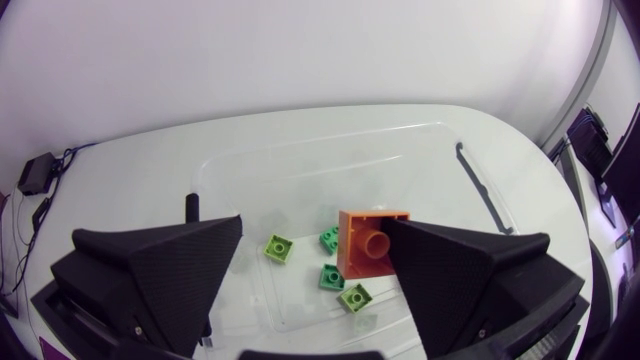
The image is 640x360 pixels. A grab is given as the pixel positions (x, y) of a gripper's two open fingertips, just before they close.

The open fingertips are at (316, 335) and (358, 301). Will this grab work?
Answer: No

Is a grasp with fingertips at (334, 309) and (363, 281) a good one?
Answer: Yes

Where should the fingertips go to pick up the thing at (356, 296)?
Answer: [[337, 310], [368, 286]]

